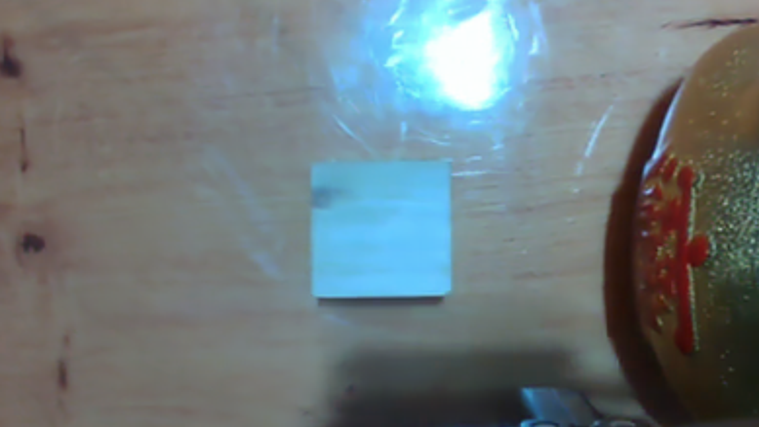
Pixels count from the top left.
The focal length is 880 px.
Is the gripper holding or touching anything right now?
No, the gripper does not appear to be holding or touching anything.
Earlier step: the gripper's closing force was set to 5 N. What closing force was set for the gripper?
5 N
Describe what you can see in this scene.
A pale, square block lies on a light wooden surface with dark knots and scratches. A bright light reflects off the surface above it, and a shiny, rounded golden-brown object with raised red markings is partly visible on the right. A bit of metallic hardware and a dark shadow show at the bottom edge.
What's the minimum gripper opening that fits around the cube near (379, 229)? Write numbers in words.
Two inches
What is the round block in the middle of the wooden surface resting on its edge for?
The block is square and lies flat.
